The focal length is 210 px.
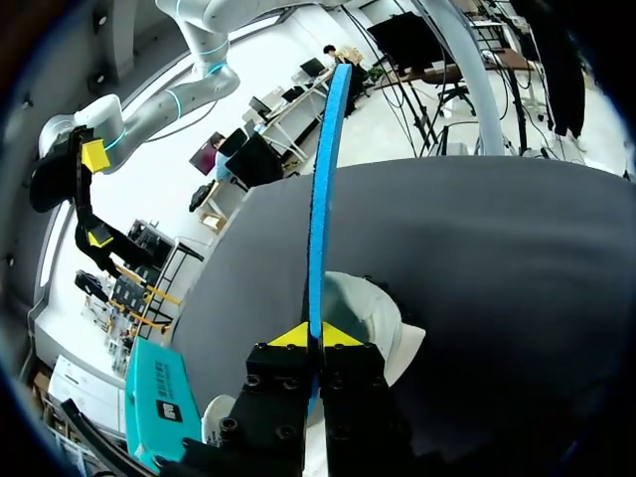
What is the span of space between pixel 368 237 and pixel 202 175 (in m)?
2.979

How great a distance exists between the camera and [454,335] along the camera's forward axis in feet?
0.512

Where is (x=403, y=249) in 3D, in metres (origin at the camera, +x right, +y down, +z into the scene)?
(0.111, 0.008, 0.251)

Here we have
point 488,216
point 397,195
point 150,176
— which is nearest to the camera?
point 488,216

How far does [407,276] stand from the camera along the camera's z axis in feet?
0.746

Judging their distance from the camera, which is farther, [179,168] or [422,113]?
[179,168]

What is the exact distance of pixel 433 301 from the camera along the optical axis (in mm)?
190

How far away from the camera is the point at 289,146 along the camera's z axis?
3.085 metres

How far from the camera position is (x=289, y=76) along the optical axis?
10.024 feet

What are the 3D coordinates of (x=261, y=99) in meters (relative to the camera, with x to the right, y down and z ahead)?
(-0.917, -2.420, 2.848)

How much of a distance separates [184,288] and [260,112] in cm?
287.8

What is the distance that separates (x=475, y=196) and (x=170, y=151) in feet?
10.539

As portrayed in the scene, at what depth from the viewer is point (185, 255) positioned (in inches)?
103.43

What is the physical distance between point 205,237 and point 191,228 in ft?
0.830

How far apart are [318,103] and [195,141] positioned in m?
2.464

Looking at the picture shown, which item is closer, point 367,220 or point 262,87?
point 367,220

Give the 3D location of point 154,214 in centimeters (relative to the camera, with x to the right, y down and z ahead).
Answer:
(-218.0, -39.7, 219.5)

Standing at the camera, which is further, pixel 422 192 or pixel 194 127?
pixel 194 127

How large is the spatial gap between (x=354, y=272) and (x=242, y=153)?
1816 millimetres

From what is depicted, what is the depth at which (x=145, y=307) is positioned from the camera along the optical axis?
187.5cm

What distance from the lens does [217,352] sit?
38.3cm

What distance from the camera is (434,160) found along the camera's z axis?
29.4 centimetres

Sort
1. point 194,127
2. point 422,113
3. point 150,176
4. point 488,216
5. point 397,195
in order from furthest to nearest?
point 194,127 → point 150,176 → point 422,113 → point 397,195 → point 488,216
